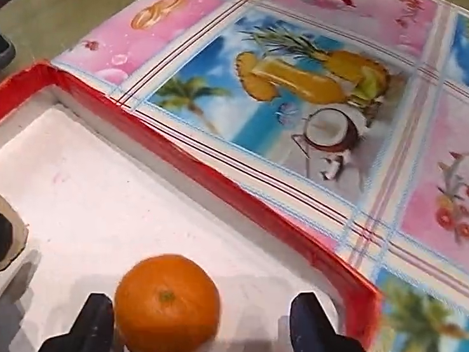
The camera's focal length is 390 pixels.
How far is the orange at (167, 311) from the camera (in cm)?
12.6
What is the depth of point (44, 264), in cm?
16.1
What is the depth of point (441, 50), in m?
0.24
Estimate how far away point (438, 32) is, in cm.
25.7
